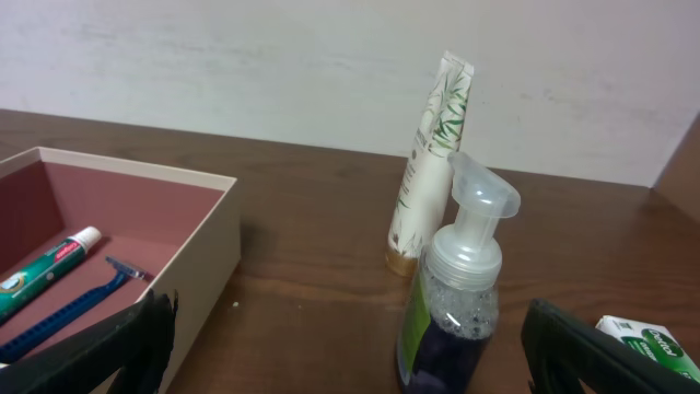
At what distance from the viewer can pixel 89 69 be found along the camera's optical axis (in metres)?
0.555

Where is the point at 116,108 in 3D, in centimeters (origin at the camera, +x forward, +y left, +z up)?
(58.8, 38.5, 14.4)

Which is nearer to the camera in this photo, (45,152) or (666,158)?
(45,152)

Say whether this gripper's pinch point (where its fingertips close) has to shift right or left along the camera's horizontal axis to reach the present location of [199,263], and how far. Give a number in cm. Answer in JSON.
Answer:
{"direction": "left", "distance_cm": 10.5}

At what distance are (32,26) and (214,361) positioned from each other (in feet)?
1.949

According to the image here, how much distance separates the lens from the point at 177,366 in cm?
24.4

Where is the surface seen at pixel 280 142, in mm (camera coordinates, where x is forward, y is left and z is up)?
(607, 113, 90)

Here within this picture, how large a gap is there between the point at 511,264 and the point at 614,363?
35.9 centimetres

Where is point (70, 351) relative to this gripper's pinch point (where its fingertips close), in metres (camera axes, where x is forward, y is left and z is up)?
(-0.031, 0.050, 0.006)

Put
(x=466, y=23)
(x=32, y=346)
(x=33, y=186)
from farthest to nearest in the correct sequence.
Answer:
(x=466, y=23) → (x=33, y=186) → (x=32, y=346)

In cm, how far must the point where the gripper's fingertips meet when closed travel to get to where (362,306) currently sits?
23.4

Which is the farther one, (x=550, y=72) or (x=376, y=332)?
(x=550, y=72)

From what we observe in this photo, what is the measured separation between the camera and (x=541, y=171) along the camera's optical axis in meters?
0.616

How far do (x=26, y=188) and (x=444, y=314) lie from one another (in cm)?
36.1

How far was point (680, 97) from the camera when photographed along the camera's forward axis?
1.781ft

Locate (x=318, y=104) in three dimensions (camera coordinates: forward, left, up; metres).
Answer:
(0.570, 0.045, 0.146)

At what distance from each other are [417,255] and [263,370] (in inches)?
6.69

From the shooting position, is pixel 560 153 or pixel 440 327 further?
pixel 560 153

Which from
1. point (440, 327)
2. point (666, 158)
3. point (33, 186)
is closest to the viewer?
point (440, 327)

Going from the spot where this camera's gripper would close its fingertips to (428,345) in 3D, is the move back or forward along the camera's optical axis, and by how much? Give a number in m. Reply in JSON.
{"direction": "forward", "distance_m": 0.111}

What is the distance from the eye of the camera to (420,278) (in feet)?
0.711

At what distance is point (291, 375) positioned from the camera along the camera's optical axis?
10.07 inches

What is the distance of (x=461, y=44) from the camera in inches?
20.28

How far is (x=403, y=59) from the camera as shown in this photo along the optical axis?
529mm

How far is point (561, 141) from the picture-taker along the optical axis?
0.587 metres

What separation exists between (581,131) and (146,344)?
2.200ft

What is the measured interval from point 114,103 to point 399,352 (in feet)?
1.959
